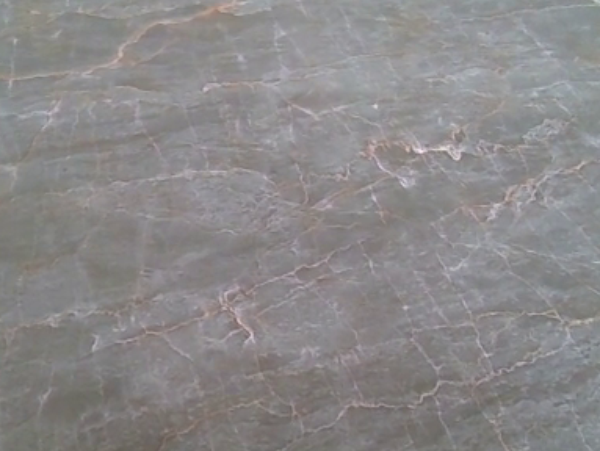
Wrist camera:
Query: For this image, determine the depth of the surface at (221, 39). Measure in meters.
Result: 0.304 meters
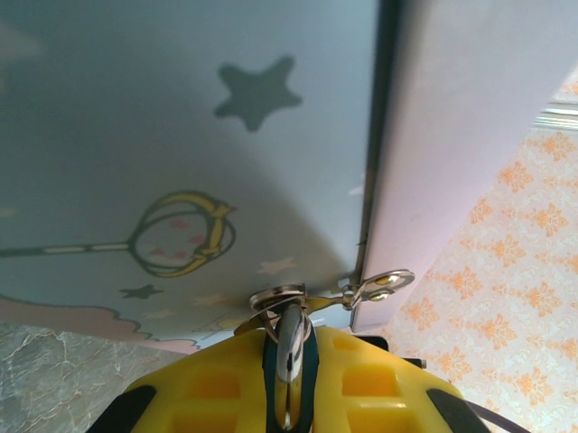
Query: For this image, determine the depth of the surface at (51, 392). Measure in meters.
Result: 0.143 meters
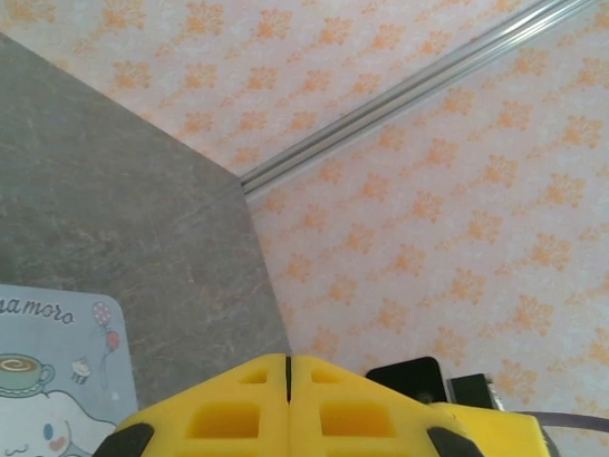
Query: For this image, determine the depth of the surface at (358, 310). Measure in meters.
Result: 0.738 meters
